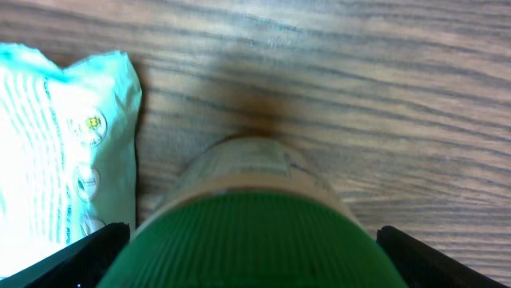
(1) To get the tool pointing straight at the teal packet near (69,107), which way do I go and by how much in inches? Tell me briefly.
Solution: Just 2.2 inches left and 1.9 inches up.
